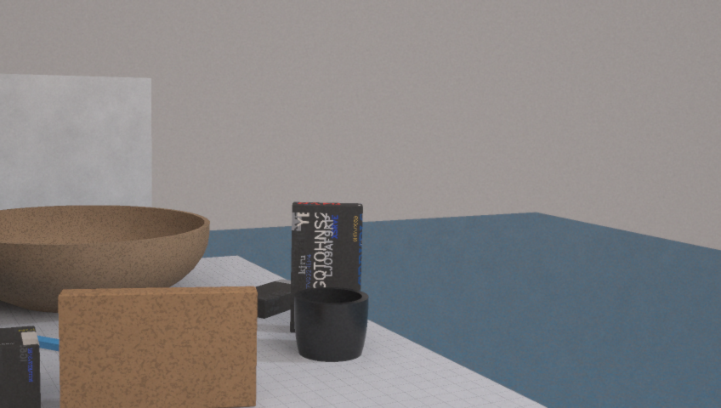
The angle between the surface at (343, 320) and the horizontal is 89°.
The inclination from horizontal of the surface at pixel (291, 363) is 0°.
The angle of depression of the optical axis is 7°.
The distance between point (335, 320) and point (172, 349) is 11.3 centimetres.
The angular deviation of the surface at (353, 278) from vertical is 0°.
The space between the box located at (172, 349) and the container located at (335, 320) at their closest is 6.9 centimetres.
